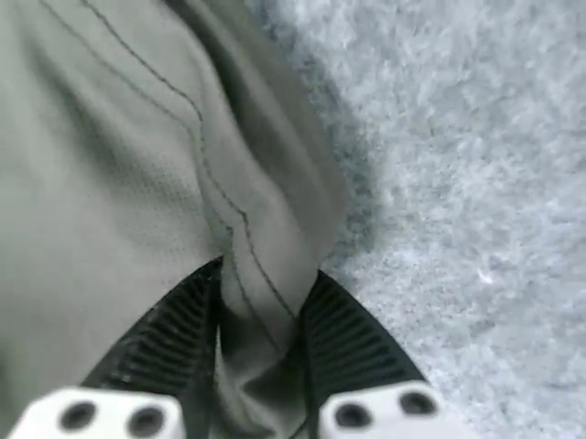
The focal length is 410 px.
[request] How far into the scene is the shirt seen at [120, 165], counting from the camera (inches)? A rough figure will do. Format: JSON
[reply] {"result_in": 5}
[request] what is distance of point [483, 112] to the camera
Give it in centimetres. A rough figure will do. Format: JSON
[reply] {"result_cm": 10}
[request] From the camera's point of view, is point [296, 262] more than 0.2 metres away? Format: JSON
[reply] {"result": false}
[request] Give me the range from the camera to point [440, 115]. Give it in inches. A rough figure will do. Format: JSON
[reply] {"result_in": 4}
